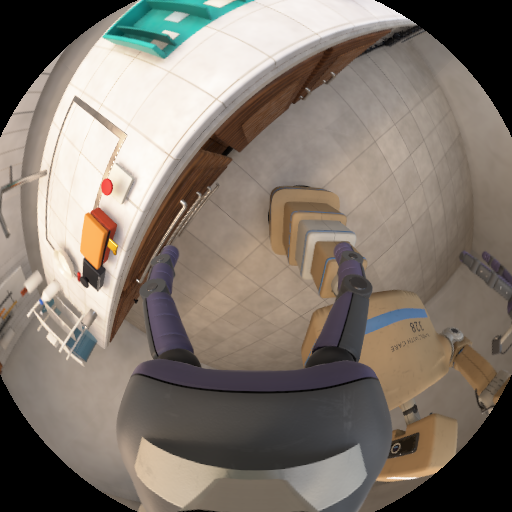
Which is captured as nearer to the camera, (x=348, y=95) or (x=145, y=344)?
(x=348, y=95)

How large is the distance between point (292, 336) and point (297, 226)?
1.88 metres

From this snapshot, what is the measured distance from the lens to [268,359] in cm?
258.3

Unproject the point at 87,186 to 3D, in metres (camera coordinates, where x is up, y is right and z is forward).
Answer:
(0.237, -0.575, 0.339)

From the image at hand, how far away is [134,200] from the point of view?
1.260ft

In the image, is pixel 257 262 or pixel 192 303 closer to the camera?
pixel 257 262

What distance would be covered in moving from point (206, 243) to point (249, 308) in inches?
35.46

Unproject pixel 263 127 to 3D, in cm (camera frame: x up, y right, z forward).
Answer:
(72.2, 4.2, 76.6)

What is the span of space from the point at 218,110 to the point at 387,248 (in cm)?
195.5

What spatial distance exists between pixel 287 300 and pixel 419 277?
2.14m

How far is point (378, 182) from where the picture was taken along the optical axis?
45.03 inches

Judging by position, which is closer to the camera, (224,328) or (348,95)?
(348,95)

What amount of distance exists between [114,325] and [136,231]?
1016mm

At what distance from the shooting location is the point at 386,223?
1336 mm

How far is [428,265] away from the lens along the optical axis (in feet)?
5.27

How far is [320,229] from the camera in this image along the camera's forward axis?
73.9cm

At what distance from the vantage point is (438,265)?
1.61 m

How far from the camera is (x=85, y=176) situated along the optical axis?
12.61 inches

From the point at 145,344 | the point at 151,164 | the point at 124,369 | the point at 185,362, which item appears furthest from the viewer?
the point at 145,344

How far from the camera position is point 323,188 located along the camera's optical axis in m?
1.21

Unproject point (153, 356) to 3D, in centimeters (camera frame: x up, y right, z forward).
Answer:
(-4.0, -4.1, 5.0)

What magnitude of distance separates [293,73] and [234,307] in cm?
198.3

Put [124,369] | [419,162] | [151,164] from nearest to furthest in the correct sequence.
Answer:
[151,164]
[419,162]
[124,369]
